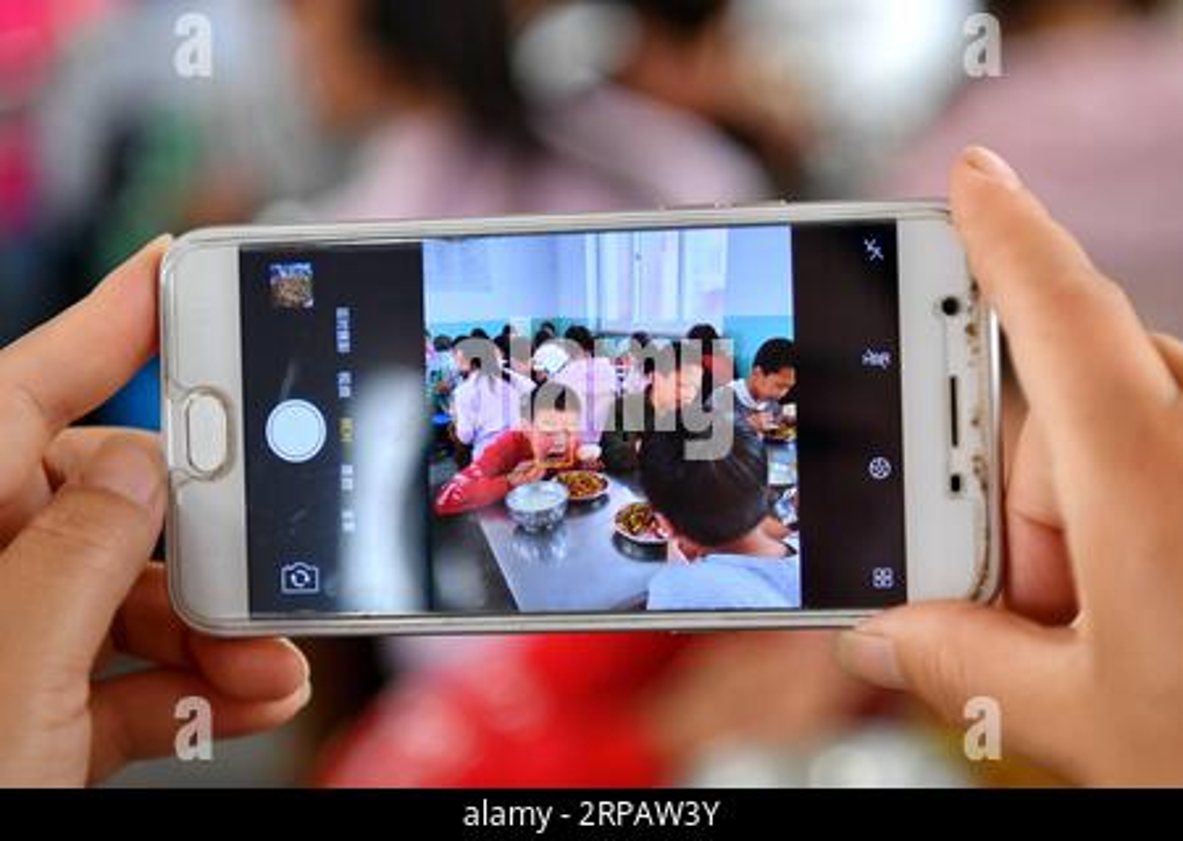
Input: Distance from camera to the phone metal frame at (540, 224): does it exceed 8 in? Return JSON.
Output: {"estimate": true}
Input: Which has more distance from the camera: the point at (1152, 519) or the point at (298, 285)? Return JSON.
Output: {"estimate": "point at (298, 285)"}
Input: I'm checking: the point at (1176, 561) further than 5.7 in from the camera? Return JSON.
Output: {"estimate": true}
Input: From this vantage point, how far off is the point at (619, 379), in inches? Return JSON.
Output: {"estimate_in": 13.6}
